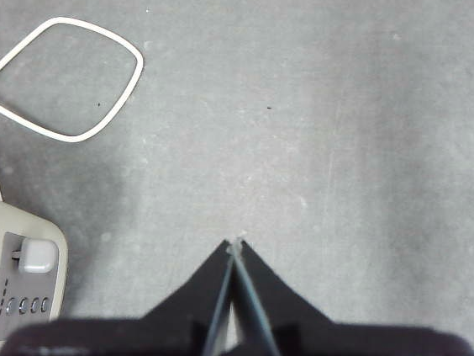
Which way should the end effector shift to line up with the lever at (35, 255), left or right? left
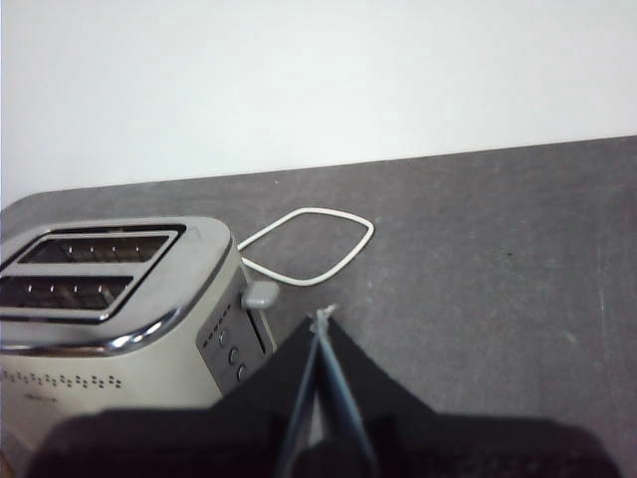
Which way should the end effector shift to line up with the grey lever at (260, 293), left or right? left
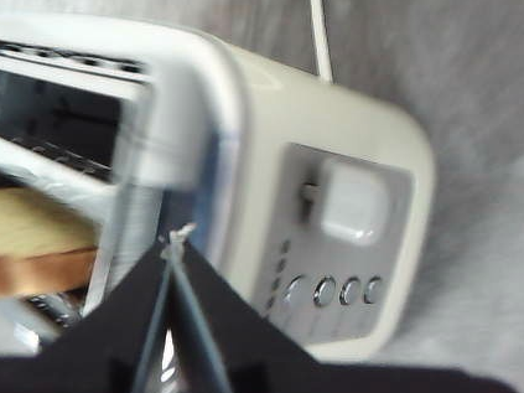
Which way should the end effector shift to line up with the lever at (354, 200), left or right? right
